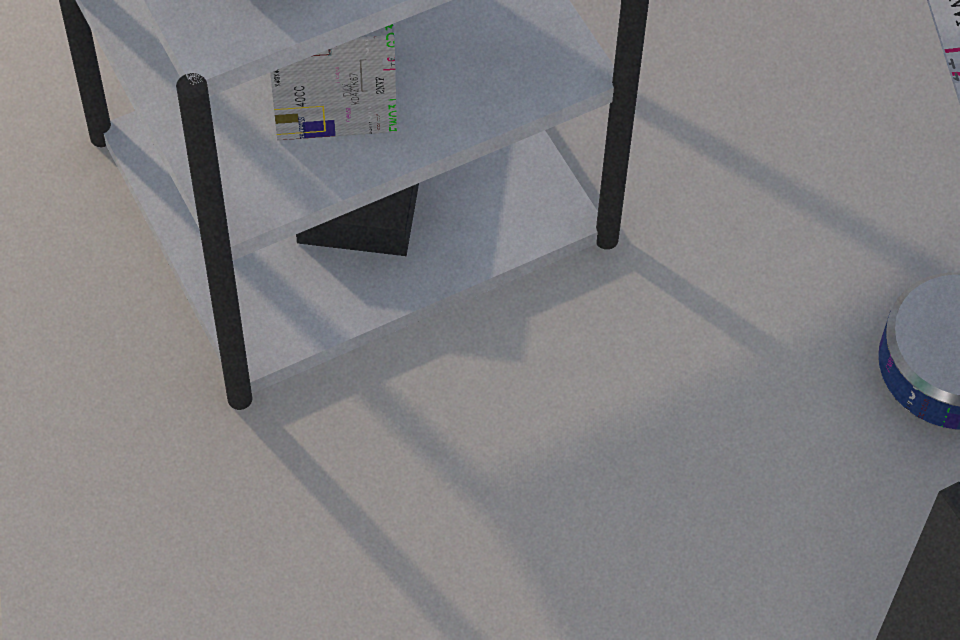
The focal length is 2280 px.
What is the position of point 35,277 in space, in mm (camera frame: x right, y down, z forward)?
(-252, -24, 1288)

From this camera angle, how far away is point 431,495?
122.2 cm

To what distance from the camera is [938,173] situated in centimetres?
133.5

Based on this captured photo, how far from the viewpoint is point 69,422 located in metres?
1.241

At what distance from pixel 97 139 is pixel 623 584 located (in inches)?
16.04

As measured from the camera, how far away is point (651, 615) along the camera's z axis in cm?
118.9

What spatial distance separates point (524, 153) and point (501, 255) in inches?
2.82

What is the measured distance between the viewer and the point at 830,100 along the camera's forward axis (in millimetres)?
1361

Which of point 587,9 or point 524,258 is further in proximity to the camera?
point 587,9

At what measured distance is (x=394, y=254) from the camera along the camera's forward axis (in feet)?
4.210

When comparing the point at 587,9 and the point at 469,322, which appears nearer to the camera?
the point at 469,322

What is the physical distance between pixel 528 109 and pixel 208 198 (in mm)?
190

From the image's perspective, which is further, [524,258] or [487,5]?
[524,258]

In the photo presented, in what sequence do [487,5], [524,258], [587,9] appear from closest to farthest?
[487,5]
[524,258]
[587,9]

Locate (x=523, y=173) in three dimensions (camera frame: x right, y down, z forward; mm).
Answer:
(25, -85, 1315)

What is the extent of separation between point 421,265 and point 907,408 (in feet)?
0.921

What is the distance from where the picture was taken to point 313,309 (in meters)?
1.266

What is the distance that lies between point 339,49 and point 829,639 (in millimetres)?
397

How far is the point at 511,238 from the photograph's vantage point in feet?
4.238

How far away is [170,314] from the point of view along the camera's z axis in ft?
4.190

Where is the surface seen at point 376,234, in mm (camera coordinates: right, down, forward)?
(-58, -48, 1268)

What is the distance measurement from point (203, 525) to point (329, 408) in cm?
9.6

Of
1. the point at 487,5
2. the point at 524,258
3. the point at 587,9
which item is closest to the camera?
the point at 487,5
